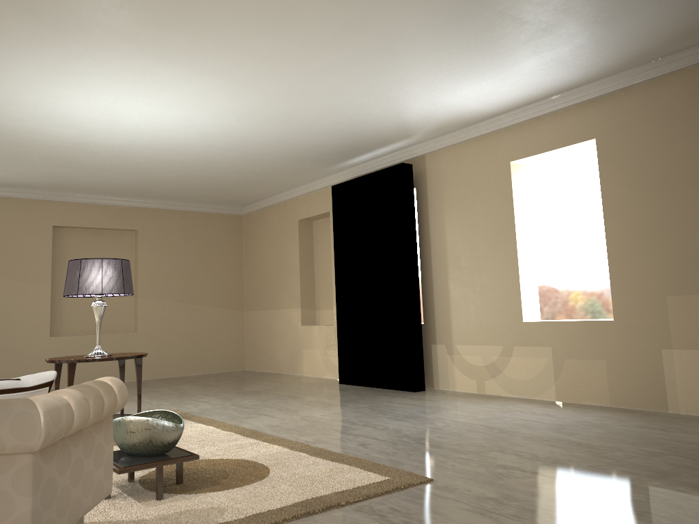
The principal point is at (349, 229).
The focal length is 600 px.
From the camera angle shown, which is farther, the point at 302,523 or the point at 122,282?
the point at 122,282

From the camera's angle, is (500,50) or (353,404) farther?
(353,404)

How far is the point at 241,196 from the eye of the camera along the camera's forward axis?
8194 millimetres

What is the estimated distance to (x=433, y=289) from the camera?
18.8ft

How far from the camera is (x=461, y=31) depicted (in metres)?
3.60

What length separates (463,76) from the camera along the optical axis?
4.28 metres

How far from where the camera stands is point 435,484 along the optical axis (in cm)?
257

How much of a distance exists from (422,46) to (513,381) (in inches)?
111

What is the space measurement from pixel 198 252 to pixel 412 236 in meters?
3.83

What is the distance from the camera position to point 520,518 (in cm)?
211

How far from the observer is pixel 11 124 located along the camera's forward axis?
4914mm

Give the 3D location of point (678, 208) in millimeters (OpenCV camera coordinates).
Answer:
(2169, -140, 3989)

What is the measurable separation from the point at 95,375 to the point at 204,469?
16.7 ft

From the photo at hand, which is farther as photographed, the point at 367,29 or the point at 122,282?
the point at 122,282

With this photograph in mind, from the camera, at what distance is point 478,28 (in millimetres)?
3568

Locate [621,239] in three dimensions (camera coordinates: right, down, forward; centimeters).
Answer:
(193, 7, 429)

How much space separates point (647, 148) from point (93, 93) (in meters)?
3.91

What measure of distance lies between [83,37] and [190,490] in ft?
8.35

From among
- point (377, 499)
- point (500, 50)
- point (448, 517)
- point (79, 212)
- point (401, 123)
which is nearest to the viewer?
point (448, 517)

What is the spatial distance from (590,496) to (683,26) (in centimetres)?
283

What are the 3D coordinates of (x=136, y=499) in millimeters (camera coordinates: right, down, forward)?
(-876, 1107, 2482)

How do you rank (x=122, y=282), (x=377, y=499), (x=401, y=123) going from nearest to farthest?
(x=377, y=499) < (x=122, y=282) < (x=401, y=123)

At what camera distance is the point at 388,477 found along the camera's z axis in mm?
2645
